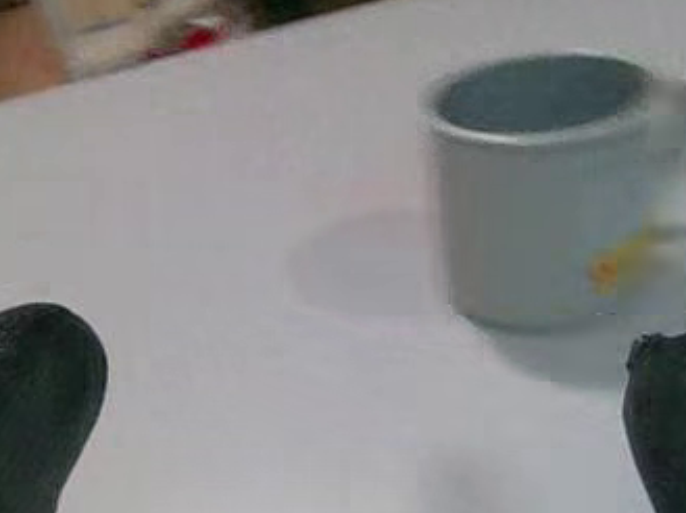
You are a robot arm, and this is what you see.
[request] I need the width of the mug. Answer in cm. Answer in a sentence.
[reply] I'd say 7.6 cm.
[request] How far from the camera would you say the mug is? Answer in cm. Tell me briefly.
[reply] About 25.2 cm.
